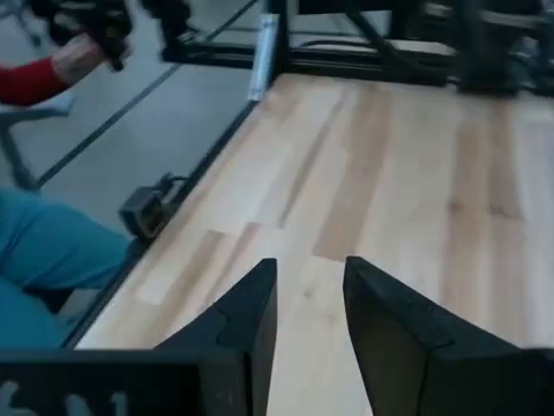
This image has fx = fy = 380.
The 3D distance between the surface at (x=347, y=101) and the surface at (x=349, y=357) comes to 44.8 cm.
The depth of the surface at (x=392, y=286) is 8.5 cm.
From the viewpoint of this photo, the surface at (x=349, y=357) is 32.8 cm away.
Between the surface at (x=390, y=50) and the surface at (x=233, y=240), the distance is 46.6 cm.
